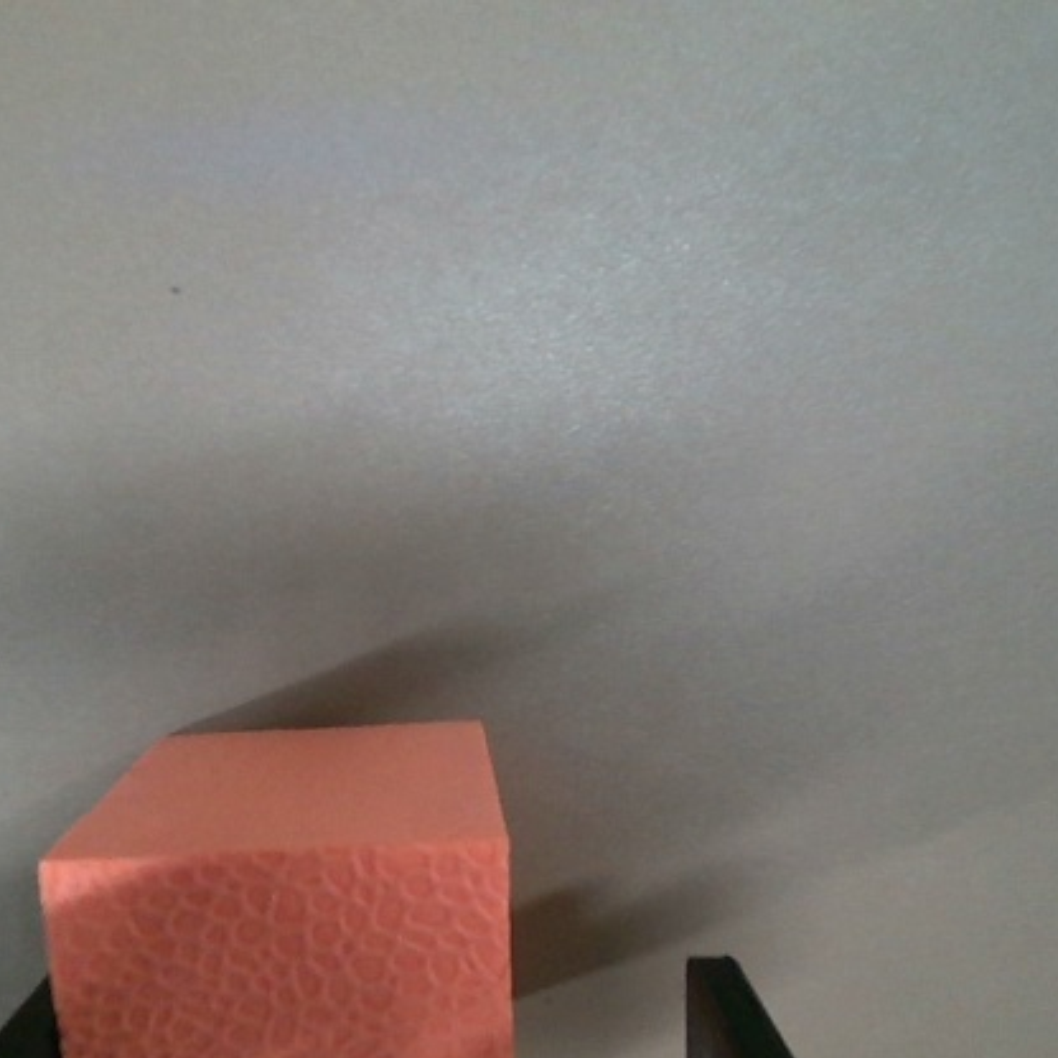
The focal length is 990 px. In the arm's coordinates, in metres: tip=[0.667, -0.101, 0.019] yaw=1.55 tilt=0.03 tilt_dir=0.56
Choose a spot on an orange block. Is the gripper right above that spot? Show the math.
Orange block: pixel (293, 982)
Going straight down, the gripper lands at: (398, 972)
Offset right in the picture: about -0.011 m
Offset up in the picture: about 0.019 m
Picture right, in the arm's axes = (cos(yaw), sin(yaw)) = (cos(1.55), sin(1.55)) = (0.021, 1.000)
Picture up, in the arm's axes = (-sin(yaw), cos(yaw)) = (-1.000, 0.021)
Move = offset right * picture right + offset up * picture up = -0.011 * (0.021, 1.000) + 0.019 * (-1.000, 0.021) = (-0.019, -0.011) m
Target = tip + move = (0.667, -0.101) + (-0.019, -0.011) = (0.648, -0.112) m
Length of the move = sqrt((-0.019)^2 + (-0.011)^2) = 0.022 m
Lined up (within 0.02 m)? 0.022 >= 0.02, so no
